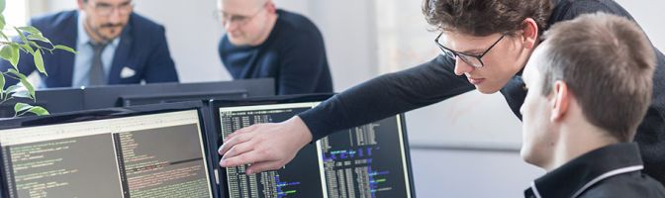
Work out which of the black-framed eyeglasses @ x=465, y=56 and the light blue dress shirt @ x=88, y=53 is closer to the camera.
black-framed eyeglasses
